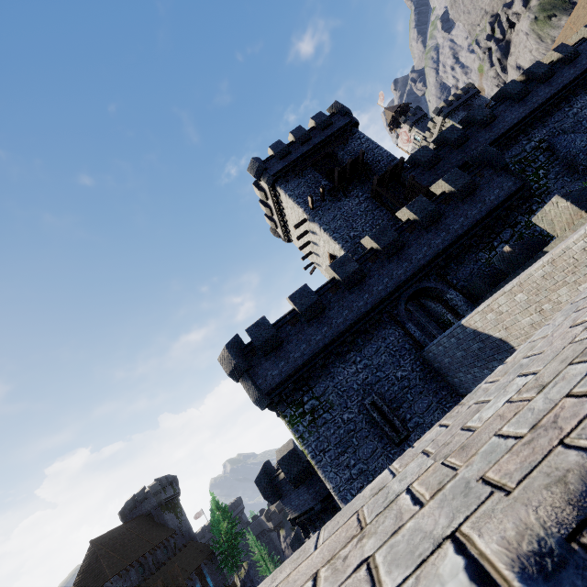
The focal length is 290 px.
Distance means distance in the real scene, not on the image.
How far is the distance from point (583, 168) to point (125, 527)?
68901 mm

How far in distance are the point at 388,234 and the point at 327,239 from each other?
819 cm

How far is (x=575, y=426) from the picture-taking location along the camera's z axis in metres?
0.58

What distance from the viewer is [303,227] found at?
93.0ft

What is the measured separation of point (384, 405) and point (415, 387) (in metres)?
1.89

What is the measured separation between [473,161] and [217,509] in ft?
216

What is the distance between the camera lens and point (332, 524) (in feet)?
3.87

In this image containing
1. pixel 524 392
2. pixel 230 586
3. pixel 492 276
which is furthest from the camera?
pixel 230 586

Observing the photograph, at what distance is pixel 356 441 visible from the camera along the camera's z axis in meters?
14.4

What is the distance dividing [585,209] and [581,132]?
2133 centimetres

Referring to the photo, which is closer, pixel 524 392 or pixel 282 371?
pixel 524 392

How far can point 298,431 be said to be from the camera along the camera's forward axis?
14.9 metres

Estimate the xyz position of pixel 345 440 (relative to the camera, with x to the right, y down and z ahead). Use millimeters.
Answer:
(2548, 7237, 14430)

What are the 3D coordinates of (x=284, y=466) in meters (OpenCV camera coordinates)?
(-0.51, 10.19, 17.30)

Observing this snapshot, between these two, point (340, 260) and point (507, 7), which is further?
point (507, 7)

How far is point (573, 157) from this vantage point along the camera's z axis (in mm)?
21062

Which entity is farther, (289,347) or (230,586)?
(230,586)

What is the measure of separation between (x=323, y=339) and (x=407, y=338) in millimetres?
4534

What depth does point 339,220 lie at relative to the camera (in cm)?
2464

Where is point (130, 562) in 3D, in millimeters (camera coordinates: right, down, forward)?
(-21407, 35398, 38594)

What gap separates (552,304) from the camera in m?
6.46

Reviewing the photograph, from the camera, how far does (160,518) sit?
50000 millimetres

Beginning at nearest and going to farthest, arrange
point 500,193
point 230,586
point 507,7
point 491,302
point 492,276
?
point 491,302 → point 492,276 → point 500,193 → point 230,586 → point 507,7
